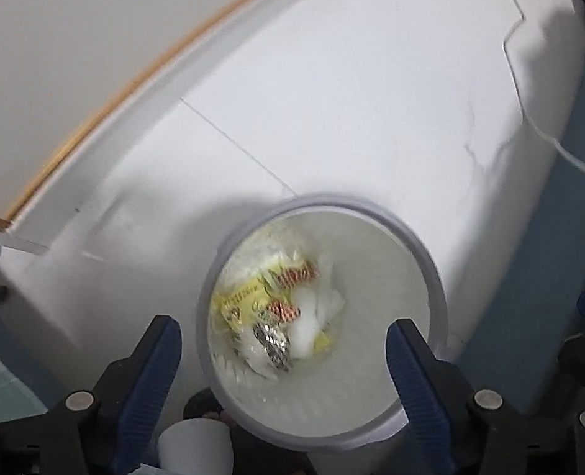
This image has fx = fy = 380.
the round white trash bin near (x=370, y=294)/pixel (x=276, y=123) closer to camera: The round white trash bin near (x=370, y=294).
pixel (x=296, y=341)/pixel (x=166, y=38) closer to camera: Pixel (x=166, y=38).
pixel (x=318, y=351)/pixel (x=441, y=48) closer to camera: Pixel (x=318, y=351).
